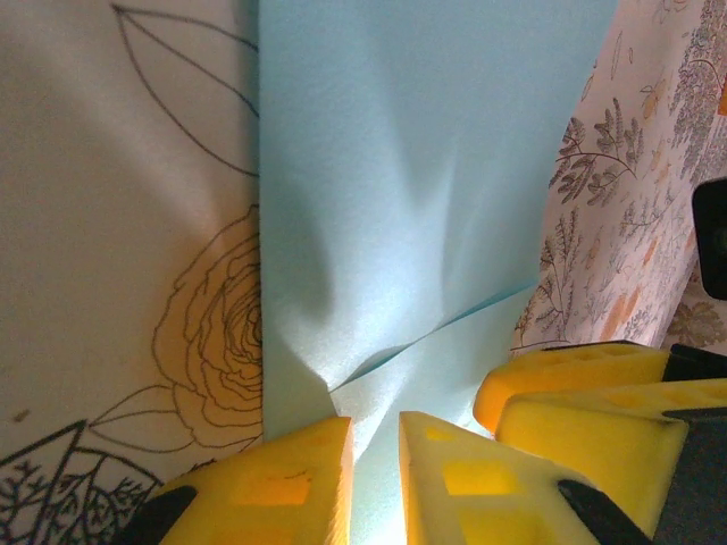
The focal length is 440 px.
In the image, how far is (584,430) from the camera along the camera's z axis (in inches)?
3.99

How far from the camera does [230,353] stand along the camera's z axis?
0.066 meters

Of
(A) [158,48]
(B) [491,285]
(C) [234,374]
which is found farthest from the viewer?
(B) [491,285]

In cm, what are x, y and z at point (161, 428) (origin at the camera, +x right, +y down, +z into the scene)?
(-2.9, 2.2, 6.1)

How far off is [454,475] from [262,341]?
3.8 cm

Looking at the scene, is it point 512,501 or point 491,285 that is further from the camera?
point 491,285

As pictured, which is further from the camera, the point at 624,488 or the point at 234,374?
the point at 624,488

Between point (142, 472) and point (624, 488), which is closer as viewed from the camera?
point (142, 472)

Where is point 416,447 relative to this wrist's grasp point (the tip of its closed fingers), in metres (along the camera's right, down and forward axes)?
(0.006, -0.005, -0.019)

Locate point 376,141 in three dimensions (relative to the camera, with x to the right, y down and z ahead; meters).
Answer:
(0.001, -0.021, 0.071)

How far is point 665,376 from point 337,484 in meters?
0.123

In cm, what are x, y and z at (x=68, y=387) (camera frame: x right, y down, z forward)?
(-3.4, 1.3, 5.0)

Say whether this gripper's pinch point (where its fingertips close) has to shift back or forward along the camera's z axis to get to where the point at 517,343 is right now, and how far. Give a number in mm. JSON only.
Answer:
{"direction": "forward", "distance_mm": 63}

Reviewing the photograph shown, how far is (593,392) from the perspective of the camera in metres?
0.113

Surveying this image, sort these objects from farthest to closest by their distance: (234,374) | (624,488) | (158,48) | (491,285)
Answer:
(491,285)
(624,488)
(234,374)
(158,48)

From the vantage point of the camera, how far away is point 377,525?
121 mm

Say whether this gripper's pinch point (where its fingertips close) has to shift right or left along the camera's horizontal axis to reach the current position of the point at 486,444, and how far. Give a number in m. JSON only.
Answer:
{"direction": "right", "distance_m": 0.019}

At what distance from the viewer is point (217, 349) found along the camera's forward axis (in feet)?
0.209

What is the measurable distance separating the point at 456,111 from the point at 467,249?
0.109 ft

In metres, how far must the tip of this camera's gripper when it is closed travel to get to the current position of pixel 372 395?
0.008

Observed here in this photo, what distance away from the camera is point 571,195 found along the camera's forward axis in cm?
14.7

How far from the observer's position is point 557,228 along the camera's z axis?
0.146 m

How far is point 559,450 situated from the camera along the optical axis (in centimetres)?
10.4

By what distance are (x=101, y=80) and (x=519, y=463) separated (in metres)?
0.074

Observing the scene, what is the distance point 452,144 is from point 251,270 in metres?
0.047

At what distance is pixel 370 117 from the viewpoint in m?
0.069
